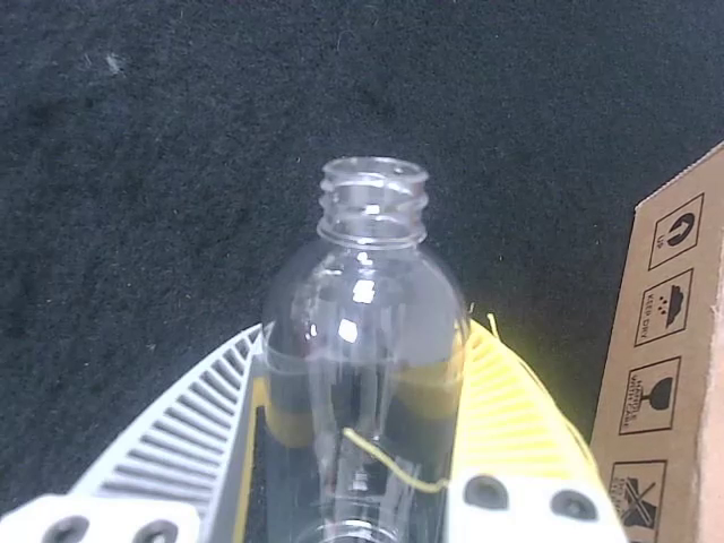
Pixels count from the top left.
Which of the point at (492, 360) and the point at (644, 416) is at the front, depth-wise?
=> The point at (492, 360) is closer to the camera.
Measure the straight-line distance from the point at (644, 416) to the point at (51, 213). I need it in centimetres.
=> ~19.9 cm
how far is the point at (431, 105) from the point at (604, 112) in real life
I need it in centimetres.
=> The distance is about 8.3 cm.
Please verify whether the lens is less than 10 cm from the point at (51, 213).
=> No
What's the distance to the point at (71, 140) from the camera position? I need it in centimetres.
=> I'd say 18.4 cm.
